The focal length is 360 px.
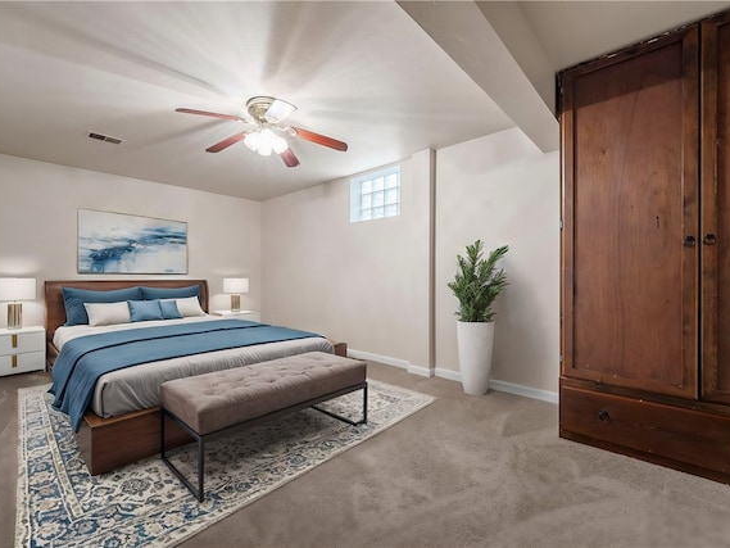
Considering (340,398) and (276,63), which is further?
(340,398)

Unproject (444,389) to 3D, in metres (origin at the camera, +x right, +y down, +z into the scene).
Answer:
(0.78, 1.14, 3.56)

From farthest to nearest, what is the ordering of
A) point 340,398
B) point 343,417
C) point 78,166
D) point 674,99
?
1. point 78,166
2. point 340,398
3. point 343,417
4. point 674,99

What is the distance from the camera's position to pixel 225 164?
4385 mm

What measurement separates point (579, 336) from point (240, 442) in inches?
92.4

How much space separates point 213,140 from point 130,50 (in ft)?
4.88

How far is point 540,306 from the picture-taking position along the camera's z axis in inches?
131

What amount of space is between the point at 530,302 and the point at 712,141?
176 cm

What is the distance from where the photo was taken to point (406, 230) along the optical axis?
4325 millimetres

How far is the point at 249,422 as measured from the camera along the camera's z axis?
6.67 feet

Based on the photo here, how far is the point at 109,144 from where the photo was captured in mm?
3680

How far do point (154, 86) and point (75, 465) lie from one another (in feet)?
8.39

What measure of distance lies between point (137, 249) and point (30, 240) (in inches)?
44.6

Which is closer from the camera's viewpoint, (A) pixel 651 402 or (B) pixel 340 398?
(A) pixel 651 402

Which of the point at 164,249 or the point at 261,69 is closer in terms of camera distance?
the point at 261,69

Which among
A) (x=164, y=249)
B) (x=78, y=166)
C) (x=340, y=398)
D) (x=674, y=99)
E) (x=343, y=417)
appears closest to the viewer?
(x=674, y=99)

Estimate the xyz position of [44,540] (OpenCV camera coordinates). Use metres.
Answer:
(-1.37, 1.13, 1.47)

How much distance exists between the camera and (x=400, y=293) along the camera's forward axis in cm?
438

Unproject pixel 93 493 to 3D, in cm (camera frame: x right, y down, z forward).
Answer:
(-140, 113, 179)

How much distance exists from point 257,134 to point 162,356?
5.79 feet

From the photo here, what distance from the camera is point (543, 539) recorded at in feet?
5.20

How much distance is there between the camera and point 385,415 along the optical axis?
9.48 ft

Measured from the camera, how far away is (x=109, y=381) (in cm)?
207
